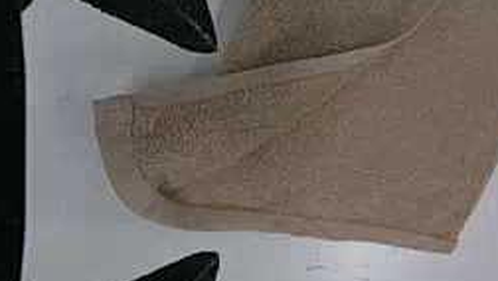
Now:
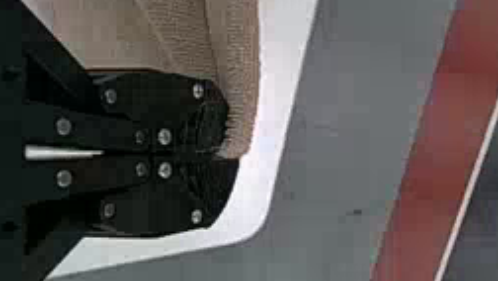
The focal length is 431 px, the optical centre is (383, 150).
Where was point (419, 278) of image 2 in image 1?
out of view
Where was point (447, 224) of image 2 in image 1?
out of view
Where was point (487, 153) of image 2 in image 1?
out of view
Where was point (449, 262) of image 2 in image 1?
out of view
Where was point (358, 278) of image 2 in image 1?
out of view
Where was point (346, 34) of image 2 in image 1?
out of view
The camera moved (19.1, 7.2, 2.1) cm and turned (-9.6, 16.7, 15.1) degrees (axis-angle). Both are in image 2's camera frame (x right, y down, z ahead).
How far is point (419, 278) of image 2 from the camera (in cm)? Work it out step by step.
In image 1: out of view, so can't triangulate
Depth by eye ≈ 295.1 cm
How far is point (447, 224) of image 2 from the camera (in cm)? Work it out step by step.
In image 1: out of view, so can't triangulate
Depth by eye ≈ 299.3 cm
